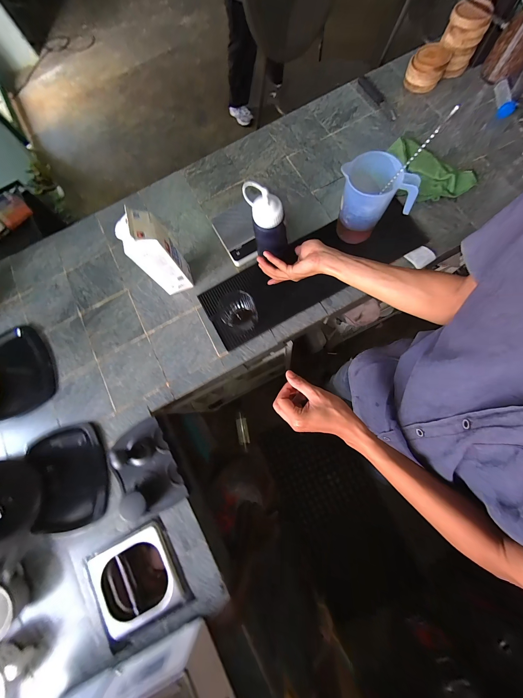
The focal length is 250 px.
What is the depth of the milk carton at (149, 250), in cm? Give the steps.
Edge pixels: (121, 216), (192, 287)
Physical size ≈ 23.7 cm
Apparent size = √((192 − 121)² + (287 − 216)²) = 100 px
Depth = focal length × physical size ÷ apparent size = 250 × 23.7 ÷ 100 = 59.2 cm
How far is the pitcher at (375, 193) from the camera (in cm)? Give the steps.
Edge pixels: (366, 152), (365, 240)
Physical size ≈ 20.7 cm
Apparent size = √((366 − 365)² + (240 − 152)²) = 88 px
Depth = focal length × physical size ÷ apparent size = 250 × 20.7 ÷ 88 = 58.8 cm
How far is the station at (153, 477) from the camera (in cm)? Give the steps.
Edge pixels: (123, 434), (158, 514)
Physical size ≈ 19.8 cm
Apparent size = √((158 − 123)² + (514 − 434)²) = 87 px
Depth = focal length × physical size ÷ apparent size = 250 × 19.8 ÷ 87 = 56.9 cm
